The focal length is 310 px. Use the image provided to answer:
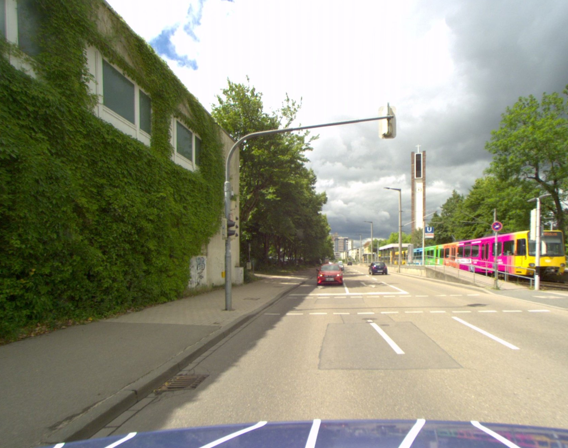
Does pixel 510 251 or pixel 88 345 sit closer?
pixel 88 345

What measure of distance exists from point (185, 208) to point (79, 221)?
15.1ft

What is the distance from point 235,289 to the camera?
16.8m

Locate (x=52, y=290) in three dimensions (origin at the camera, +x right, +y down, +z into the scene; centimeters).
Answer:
(-463, 139, 667)

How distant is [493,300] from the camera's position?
1068 centimetres

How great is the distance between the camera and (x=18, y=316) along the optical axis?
643cm

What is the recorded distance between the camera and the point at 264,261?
110ft

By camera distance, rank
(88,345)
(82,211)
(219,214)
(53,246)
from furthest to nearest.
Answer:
(219,214) > (82,211) > (53,246) > (88,345)

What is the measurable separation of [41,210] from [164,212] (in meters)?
4.16

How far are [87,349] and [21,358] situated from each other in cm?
84

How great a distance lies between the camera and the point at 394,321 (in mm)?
7837

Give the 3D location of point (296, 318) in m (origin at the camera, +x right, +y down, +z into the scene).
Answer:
(0.39, 2.84, 8.95)

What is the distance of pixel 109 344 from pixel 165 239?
510cm

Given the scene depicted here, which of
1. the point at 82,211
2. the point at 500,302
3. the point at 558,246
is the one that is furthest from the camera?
the point at 558,246

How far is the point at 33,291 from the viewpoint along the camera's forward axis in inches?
252

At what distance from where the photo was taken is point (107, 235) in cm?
862

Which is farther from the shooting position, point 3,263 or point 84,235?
point 84,235

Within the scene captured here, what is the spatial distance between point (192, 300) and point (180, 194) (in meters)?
4.11

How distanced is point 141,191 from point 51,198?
3.64 metres

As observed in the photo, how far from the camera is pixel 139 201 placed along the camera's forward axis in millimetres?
10297

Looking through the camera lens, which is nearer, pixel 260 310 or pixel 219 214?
pixel 260 310

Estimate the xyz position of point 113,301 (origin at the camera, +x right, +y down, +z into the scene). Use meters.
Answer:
(-4.49, 2.12, 8.58)

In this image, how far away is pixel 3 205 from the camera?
5.92 metres
